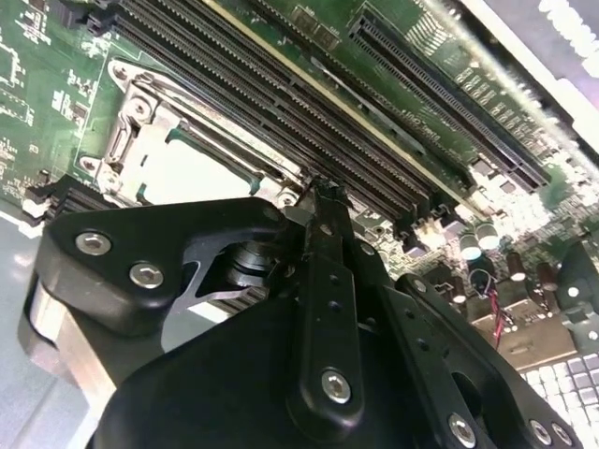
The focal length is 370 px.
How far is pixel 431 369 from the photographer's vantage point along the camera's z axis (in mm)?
75

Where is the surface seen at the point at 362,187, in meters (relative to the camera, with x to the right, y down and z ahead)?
(0.027, -0.015, 0.155)

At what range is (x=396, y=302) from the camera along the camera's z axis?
0.305ft

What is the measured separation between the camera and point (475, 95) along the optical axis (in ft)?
0.41

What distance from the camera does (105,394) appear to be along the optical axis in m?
0.06

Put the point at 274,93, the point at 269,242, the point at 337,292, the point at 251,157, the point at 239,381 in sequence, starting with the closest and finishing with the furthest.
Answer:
the point at 239,381
the point at 337,292
the point at 269,242
the point at 274,93
the point at 251,157

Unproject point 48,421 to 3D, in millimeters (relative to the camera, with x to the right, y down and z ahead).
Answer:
(-113, 90, 166)

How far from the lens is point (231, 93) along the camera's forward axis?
5.34 inches

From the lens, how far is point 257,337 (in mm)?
73

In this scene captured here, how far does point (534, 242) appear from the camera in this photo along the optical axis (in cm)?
16.2

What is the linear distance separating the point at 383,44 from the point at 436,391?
93 mm

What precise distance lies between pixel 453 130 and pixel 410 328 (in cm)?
8.1

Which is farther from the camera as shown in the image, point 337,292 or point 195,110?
point 195,110

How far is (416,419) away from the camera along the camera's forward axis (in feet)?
0.22

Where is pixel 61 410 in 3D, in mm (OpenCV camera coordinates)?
(-110, 87, 171)

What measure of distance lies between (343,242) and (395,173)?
0.146ft

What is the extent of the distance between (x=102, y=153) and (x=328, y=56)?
0.11 metres

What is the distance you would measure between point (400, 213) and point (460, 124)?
0.05 m

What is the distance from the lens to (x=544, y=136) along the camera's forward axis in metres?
0.13

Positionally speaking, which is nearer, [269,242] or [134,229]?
[134,229]

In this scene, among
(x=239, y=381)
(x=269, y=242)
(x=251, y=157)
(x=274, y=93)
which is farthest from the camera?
(x=251, y=157)

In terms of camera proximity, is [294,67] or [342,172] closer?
[294,67]

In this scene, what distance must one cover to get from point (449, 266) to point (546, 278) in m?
0.04
